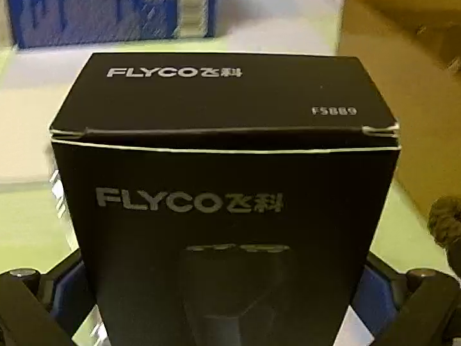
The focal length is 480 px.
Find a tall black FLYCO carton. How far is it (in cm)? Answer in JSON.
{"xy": [228, 185], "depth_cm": 9.5}
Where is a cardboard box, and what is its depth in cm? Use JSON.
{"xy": [153, 6], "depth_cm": 62.2}
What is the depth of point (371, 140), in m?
0.091
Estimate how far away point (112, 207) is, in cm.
9.9
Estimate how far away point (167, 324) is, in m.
0.121
